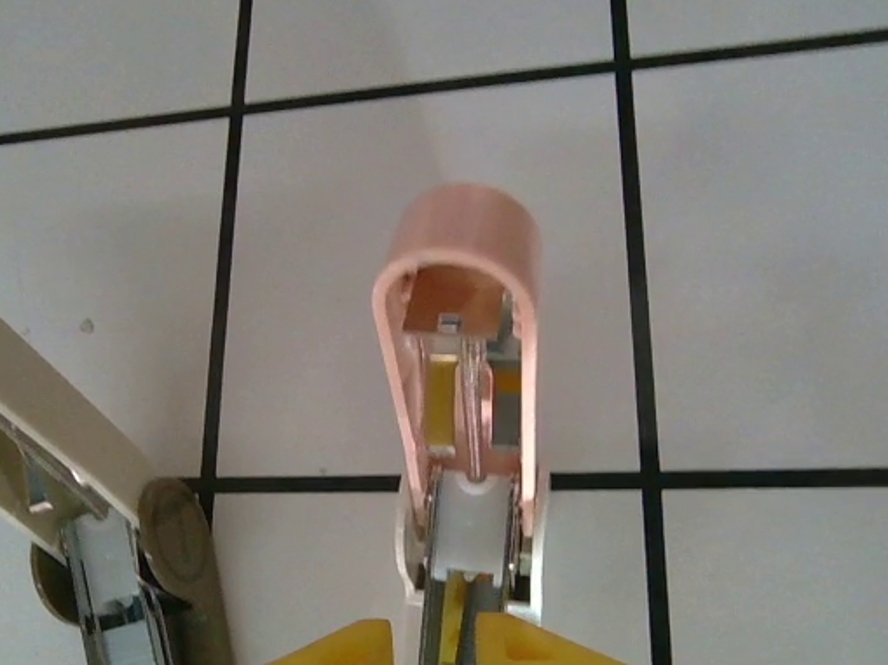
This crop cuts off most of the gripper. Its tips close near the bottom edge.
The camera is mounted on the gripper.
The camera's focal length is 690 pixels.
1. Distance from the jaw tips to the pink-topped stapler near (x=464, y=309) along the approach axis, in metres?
The forward distance from the fingertips along the tool axis to the pink-topped stapler near (x=464, y=309) is 0.018 metres.
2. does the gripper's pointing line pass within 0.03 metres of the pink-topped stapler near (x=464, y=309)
No.
